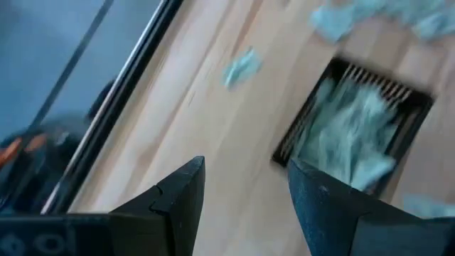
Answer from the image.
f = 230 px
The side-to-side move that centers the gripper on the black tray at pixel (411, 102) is 0.193 meters to the right.
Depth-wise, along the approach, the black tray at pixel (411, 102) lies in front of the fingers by 0.155 meters.
